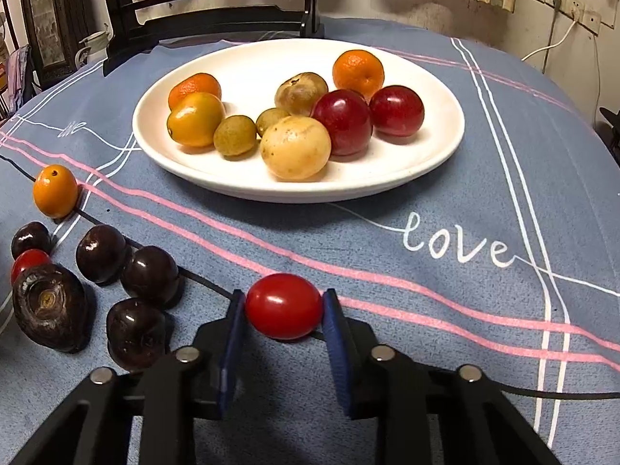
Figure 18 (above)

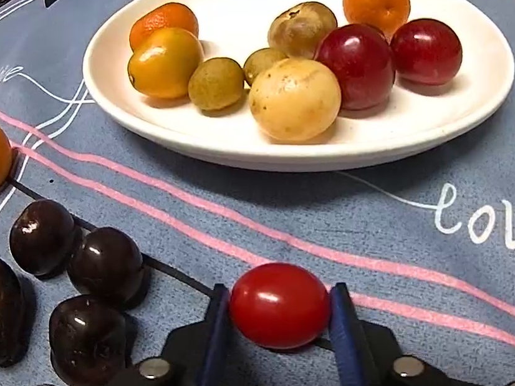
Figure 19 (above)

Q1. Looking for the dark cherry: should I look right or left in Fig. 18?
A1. left

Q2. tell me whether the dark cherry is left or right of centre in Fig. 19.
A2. left

